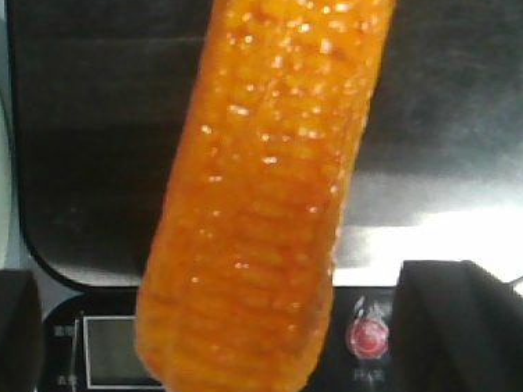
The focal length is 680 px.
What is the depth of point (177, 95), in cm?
17.1
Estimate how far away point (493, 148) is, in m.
0.165
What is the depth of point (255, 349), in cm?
13.2
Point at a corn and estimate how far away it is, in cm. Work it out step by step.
Position in the image: (234, 302)
Edge pixels: (192, 95), (362, 131)
Size in pixels = √((362 - 192)² + (131 - 95)²) = 174 px
Actual size ≈ 3.4 cm
Depth = focal length · actual size / size in pixels = 680 · 3.4 / 174 = 13.3 cm
